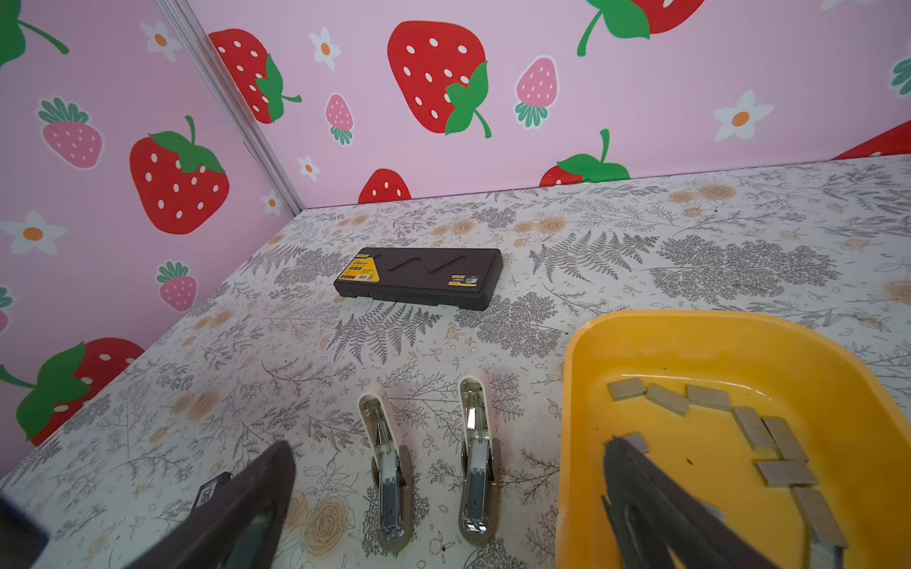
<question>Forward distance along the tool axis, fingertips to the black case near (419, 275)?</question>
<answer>Approx. 332 millimeters</answer>
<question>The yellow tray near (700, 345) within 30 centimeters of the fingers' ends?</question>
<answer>Yes</answer>
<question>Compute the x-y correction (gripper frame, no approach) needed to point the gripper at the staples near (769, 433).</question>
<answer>Right: 224 millimeters and down: 103 millimeters</answer>
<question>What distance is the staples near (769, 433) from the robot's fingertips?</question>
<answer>Approx. 261 millimeters</answer>
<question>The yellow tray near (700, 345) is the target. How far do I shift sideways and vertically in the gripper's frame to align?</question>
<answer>Right: 197 millimeters and down: 69 millimeters</answer>
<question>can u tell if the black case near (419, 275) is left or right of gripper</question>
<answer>Left</answer>
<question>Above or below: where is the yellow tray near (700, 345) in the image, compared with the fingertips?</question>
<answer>Above</answer>
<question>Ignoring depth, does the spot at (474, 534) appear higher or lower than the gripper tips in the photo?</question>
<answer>Lower</answer>
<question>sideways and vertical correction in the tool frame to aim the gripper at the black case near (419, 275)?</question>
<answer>Left: 38 millimeters and down: 109 millimeters</answer>
